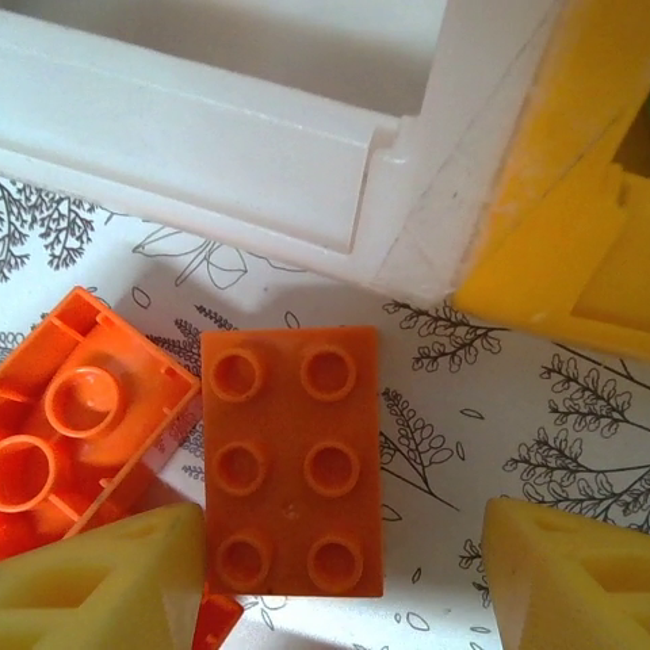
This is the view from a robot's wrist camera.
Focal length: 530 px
Looking at the gripper, you'd find the white bin @ (174, 122) off to the left in this shot.
Which way the orange brick @ (291, 462) moves to reach the white bin @ (174, 122), left or right in the image: left.
Sliding the white bin @ (174, 122) over to the orange brick @ (291, 462) would move it in the image in this vertical direction: down.
